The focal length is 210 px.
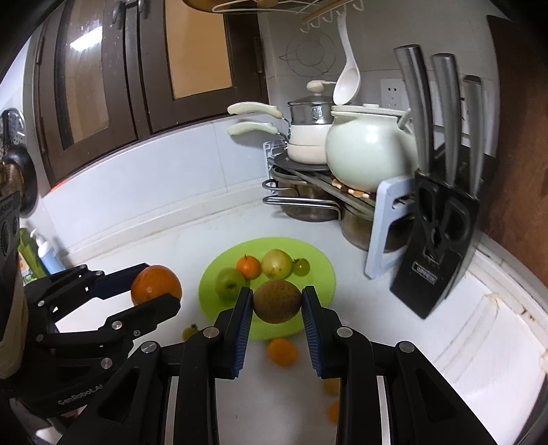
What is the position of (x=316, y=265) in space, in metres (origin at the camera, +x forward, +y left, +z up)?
(0.348, -0.071, -0.072)

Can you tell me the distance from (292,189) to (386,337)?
1.121 ft

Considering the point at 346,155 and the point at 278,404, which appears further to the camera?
the point at 346,155

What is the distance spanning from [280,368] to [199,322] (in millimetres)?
145

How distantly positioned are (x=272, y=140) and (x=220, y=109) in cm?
18.0

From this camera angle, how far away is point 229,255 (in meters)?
0.397

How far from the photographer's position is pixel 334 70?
1.300 feet

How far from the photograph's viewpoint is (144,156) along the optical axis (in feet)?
1.506

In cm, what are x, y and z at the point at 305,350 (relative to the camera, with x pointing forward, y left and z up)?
(23.4, -4.1, -16.3)

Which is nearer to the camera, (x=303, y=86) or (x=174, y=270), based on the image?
(x=174, y=270)

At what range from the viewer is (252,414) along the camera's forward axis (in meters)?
0.164

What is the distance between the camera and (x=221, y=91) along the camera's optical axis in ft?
1.699

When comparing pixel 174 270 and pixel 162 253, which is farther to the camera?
pixel 162 253

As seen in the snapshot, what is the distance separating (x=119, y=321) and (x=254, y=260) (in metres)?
0.266

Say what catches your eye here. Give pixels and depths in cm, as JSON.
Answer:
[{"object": "green apple", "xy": [228, 282], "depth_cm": 29.9}, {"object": "brownish-green pear", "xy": [277, 300], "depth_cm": 10.5}, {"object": "knife block", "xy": [443, 247], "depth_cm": 18.8}, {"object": "small tangerine", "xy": [248, 265], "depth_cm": 34.0}, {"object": "orange", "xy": [155, 284], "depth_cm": 12.6}, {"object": "yellow-green apple", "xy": [276, 262], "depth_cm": 32.4}]

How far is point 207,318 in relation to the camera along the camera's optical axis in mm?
293

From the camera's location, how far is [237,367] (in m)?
0.067

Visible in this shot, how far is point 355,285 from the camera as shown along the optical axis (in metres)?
0.316
